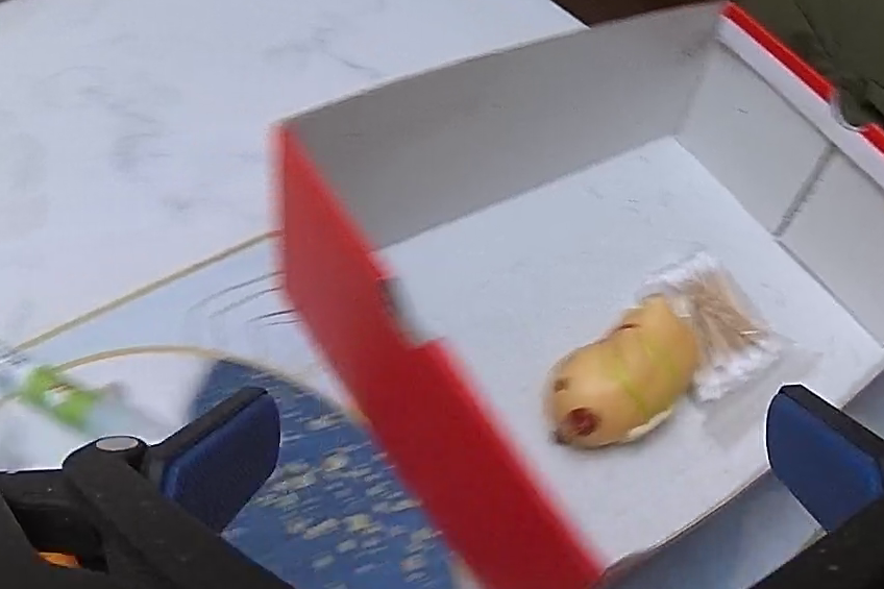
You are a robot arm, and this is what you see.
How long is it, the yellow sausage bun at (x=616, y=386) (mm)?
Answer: It comes to about 75 mm.
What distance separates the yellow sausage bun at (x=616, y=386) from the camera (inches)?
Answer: The yellow sausage bun at (x=616, y=386) sits about 12.6 in away.
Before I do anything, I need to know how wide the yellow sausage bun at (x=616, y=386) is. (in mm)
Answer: Somewhere near 45 mm.
